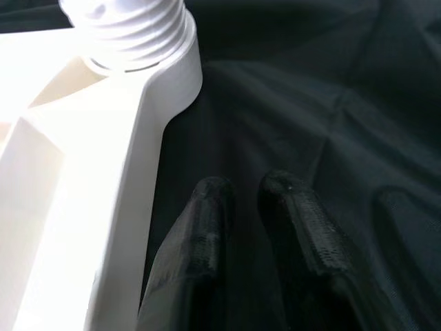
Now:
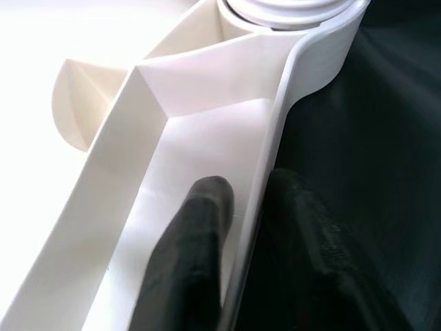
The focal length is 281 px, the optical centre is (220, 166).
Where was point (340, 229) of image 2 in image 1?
on the gripper
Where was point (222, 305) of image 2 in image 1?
on the gripper
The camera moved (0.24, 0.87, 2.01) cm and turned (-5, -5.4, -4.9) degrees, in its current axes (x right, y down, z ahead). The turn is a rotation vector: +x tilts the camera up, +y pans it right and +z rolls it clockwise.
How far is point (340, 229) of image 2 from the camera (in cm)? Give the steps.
Same point in image 1: it moves with the camera, so can't triangulate
Depth by eye: about 6.3 cm
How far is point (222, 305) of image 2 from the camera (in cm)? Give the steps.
Same point in image 1: it moves with the camera, so can't triangulate
Depth by eye: about 6.7 cm
